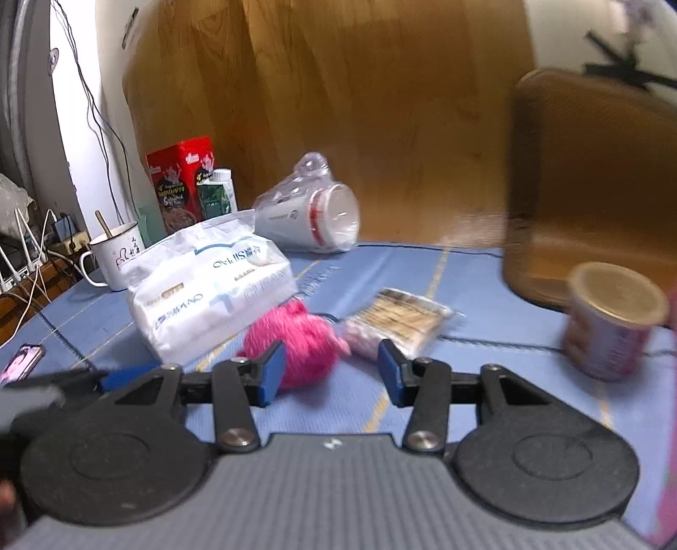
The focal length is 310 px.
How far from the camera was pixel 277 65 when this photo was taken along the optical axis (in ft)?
1.328

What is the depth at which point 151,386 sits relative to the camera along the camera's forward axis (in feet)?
0.247

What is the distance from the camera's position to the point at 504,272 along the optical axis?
0.983ft

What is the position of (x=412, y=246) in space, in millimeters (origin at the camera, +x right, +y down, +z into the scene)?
(104, -33, 386)

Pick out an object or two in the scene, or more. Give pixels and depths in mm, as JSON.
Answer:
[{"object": "pink fuzzy toy", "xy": [296, 342], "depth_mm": 196}, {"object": "flat snack packet", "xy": [407, 315], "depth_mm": 230}]

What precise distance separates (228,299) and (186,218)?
26.1 centimetres

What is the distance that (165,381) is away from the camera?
3.02 inches

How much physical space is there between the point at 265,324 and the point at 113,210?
731 millimetres

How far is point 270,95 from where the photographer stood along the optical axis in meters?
0.436

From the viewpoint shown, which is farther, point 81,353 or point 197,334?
point 81,353

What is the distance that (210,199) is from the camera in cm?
43.0

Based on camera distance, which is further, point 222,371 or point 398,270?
point 398,270

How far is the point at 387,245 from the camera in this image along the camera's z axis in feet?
1.319

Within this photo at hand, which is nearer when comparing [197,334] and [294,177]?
[197,334]

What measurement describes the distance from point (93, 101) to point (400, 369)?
884 millimetres

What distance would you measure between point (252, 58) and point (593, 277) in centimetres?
52.7

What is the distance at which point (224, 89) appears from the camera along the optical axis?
1.485 ft

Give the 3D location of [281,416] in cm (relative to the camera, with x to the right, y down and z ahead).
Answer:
(-3.2, 9.5, 18.9)
